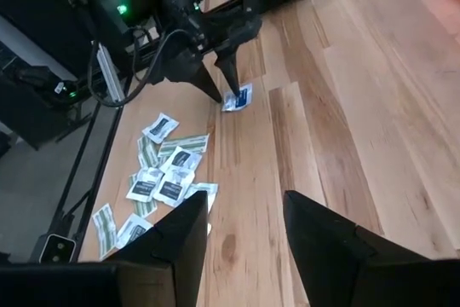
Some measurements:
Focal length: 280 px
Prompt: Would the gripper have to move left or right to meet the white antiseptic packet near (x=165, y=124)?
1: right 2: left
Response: 2

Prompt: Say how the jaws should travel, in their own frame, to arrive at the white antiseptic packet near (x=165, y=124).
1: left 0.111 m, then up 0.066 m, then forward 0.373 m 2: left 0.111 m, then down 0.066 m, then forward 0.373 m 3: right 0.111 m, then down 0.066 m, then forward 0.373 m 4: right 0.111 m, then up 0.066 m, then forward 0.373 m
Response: 2

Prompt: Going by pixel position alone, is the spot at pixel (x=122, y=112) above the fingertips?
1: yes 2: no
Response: 1

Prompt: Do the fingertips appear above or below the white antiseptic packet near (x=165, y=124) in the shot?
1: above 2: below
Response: 2

